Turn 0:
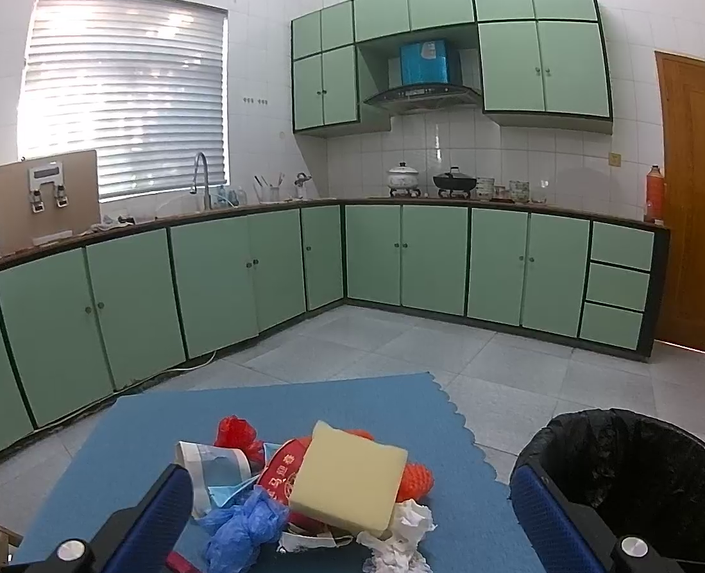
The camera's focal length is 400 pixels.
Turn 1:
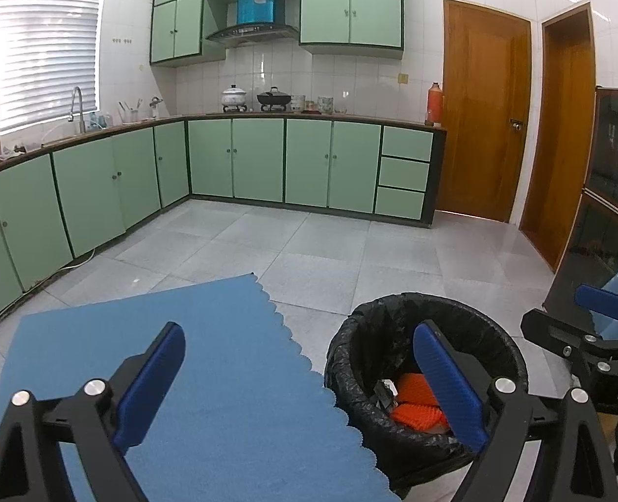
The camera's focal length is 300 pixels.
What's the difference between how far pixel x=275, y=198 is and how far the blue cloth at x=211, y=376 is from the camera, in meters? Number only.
1.97

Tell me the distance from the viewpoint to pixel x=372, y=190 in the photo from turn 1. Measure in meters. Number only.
2.13

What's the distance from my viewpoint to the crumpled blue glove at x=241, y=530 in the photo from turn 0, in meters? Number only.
0.27

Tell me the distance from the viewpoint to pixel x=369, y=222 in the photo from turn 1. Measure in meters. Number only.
2.22

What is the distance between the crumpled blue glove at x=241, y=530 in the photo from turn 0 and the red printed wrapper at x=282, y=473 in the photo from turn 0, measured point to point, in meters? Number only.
0.09

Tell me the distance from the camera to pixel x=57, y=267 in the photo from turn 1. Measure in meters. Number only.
1.30

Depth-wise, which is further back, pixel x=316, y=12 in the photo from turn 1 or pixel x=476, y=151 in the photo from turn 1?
pixel x=476, y=151 in the photo from turn 1

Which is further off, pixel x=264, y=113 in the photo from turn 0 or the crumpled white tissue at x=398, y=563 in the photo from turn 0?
pixel x=264, y=113 in the photo from turn 0

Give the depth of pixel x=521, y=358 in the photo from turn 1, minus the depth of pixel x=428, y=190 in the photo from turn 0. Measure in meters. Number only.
-2.39

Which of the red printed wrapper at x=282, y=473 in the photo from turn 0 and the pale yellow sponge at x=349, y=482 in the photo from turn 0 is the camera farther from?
red printed wrapper

